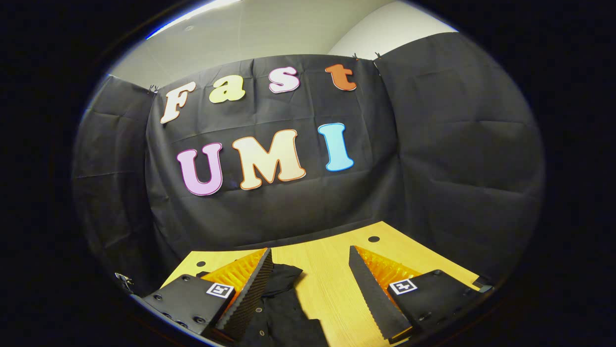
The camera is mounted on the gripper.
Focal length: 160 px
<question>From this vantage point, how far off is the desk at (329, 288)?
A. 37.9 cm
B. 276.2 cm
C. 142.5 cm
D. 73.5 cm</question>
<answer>A.</answer>
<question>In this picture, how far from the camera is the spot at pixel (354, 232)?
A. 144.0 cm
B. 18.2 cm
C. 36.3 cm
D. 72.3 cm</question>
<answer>D.</answer>
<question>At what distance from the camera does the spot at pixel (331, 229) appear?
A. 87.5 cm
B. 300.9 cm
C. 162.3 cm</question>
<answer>A.</answer>
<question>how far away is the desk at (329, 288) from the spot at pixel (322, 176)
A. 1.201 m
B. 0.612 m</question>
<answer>B.</answer>
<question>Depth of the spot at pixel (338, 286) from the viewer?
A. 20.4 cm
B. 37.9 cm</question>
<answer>B.</answer>
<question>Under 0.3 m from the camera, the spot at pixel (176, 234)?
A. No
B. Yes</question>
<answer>A.</answer>
